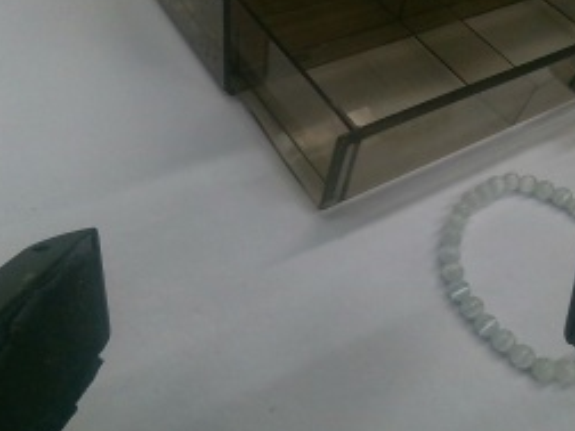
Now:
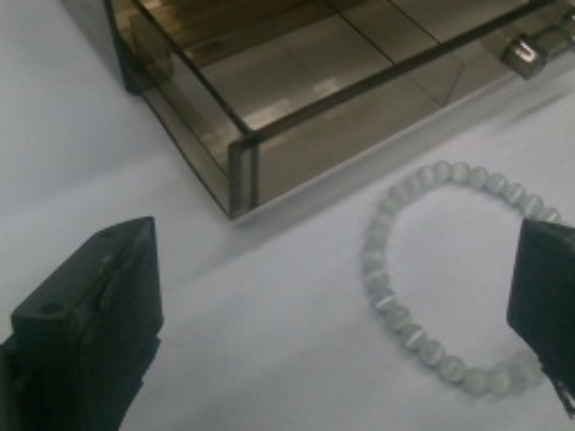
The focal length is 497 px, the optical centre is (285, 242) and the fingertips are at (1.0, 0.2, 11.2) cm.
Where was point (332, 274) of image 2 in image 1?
[409, 265]
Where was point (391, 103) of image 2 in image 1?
[461, 119]
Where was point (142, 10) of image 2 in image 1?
[255, 18]
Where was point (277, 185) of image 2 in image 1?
[362, 183]
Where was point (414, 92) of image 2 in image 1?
[484, 110]
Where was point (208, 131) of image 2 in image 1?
[298, 129]
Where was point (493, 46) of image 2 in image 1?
[562, 73]
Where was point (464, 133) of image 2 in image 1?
[530, 150]
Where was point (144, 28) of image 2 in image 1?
[251, 35]
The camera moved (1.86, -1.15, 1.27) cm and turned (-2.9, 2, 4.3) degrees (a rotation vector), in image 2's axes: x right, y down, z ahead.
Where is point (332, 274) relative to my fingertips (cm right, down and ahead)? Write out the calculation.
Same point in image 1: (409, 265)
Lens distortion: small
Corrected for the turn = (409, 265) rotated by (2.9, -2, -4.3) degrees = (391, 231)
Parallax in x = 391 − 332 = 59 px
Pixels from centre = 391 − 285 = 106 px
Depth = (focal length × move right − pixels from centre × move ahead) ÷ parallax = (497 × 1.86 − 106 × 1.27) ÷ 59 = (924.42 − 134.62) ÷ 59 = 789.8 ÷ 59 = 13.4 cm
Right of the camera = (x − centre x) × depth ÷ focal length = (332 − 285) × 13.4 ÷ 497 = 1.3 cm
Down from the camera = (y − centre y) × depth ÷ focal length = (274 − 242) × 13.4 ÷ 497 = 0.9 cm
From the fingertips = (right, down, depth) − fingertips = (1.3, 0.9, 13.4) − (1.0, 0.2, 11.2) = (0.3, 0.7, 2.2) cm
Is that point where the fingertips would close? no
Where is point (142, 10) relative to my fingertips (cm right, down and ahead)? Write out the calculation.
Same point in image 1: (255, 18)
Lens distortion: small
Corrected for the turn = (255, 18) rotated by (2.9, -2, -4.3) degrees = (218, -10)
Parallax in x = 218 − 142 = 76 px
Pixels from centre = 218 − 285 = -67 px
Depth = (focal length × move right − pixels from centre × move ahead) ÷ parallax = (497 × 1.86 − (-67) × 1.27) ÷ 76 = (924.42 − (-85.09)) ÷ 76 = 1009.51 ÷ 76 = 13.3 cm
Right of the camera = (x − centre x) × depth ÷ focal length = (142 − 285) × 13.3 ÷ 497 = -3.8 cm
Down from the camera = (y − centre y) × depth ÷ focal length = (10 − 242) × 13.3 ÷ 497 = -6.2 cm
From the fingertips = (right, down, depth) − fingertips = (-3.8, -6.2, 13.3) − (1.0, 0.2, 11.2) = (-4.8, -6.4, 2.1) cm
Is that point where the fingertips would close? no
